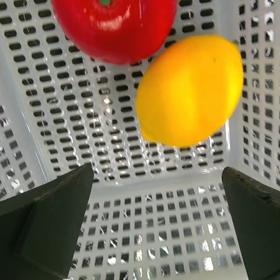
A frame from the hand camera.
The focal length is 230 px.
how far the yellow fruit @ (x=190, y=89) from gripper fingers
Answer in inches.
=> 2.2 inches.
